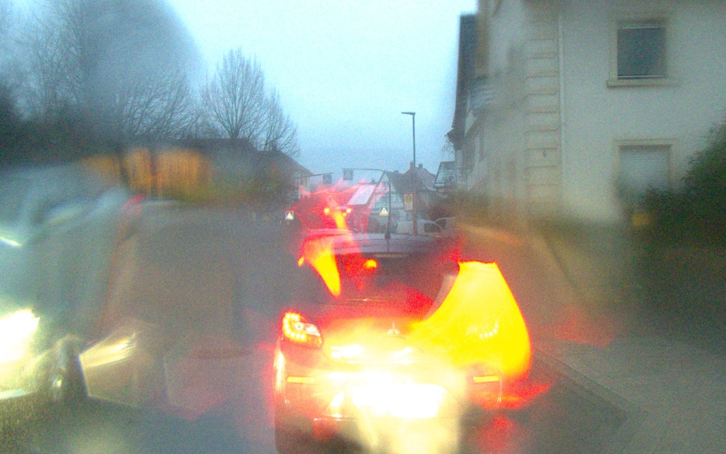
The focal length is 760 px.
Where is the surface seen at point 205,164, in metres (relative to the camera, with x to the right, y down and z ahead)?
(-7.51, -2.83, 36.32)

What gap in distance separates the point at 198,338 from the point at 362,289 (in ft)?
20.3

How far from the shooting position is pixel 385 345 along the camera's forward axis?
16.0ft

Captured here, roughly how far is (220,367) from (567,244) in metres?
10.1

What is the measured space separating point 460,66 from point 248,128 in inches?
702

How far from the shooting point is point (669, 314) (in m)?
12.1

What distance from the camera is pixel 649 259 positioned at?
627 inches

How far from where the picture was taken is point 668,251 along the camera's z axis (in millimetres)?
15242

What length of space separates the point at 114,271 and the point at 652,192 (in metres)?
10.9

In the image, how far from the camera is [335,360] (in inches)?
192

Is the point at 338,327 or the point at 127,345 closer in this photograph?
the point at 338,327

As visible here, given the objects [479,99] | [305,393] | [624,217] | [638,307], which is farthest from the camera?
[479,99]

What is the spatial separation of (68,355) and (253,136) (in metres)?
39.1

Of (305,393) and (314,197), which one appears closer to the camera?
(305,393)

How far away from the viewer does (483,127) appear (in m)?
27.1

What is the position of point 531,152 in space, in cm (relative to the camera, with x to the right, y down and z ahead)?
(370, -156, 1670)

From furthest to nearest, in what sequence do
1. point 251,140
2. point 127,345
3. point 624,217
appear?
point 251,140
point 624,217
point 127,345

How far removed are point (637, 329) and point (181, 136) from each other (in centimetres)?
2288

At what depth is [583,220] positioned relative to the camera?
16562 mm

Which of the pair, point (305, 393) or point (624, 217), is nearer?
point (305, 393)

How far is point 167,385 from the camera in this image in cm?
758

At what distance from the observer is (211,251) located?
102 ft

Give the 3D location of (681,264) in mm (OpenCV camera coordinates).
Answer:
(6155, 690, 14693)
